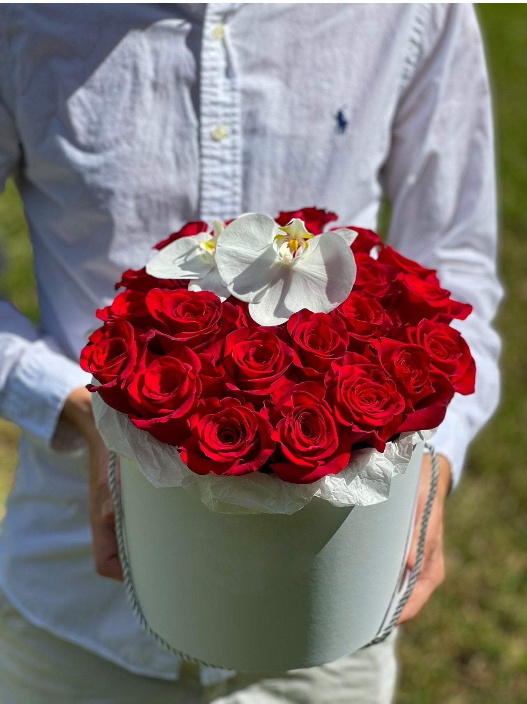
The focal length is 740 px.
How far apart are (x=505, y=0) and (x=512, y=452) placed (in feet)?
4.82

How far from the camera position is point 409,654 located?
1845 millimetres

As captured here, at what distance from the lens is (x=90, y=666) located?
1104 millimetres

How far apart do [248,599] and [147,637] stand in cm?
46

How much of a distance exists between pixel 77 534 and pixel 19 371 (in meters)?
0.28

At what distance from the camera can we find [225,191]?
0.96 m

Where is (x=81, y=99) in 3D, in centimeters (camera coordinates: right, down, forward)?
(-22, -31, 91)

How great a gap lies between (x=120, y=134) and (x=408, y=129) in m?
0.43

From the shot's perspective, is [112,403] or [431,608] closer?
[112,403]

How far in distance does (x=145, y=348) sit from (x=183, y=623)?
0.95 ft

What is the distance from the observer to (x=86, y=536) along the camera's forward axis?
1101 mm

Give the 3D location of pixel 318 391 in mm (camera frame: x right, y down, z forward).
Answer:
(45, 32, 597)

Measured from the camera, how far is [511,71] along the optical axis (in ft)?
16.2

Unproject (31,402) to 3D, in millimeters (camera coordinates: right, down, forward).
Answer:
(-304, 66, 970)

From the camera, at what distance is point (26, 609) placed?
1100 millimetres

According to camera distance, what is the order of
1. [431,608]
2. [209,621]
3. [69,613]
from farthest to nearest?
[431,608] > [69,613] > [209,621]

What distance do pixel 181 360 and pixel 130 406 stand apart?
59mm

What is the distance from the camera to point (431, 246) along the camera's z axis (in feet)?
3.72

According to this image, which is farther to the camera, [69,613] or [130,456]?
[69,613]

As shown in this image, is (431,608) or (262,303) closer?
(262,303)

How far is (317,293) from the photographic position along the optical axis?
64 cm

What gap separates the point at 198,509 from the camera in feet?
2.09

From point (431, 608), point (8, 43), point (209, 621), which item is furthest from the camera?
point (431, 608)
